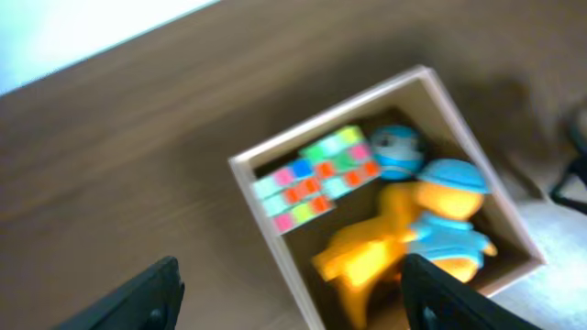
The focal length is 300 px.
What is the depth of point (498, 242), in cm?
26.5
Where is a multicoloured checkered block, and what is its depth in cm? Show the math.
Pixel: (339, 156)
Edges: (327, 135), (356, 188)
Span in pixels = sqrt((356 - 327)^2 + (188 - 135)^2) = 60 px
Actual span: about 5.8 cm
Depth = focal length * actual span / span in pixels = 300 * 5.8 / 60 = 29.0 cm
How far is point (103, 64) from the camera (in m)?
0.372
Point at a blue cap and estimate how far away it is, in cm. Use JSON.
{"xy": [453, 173], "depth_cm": 24.5}
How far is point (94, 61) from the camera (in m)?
0.373
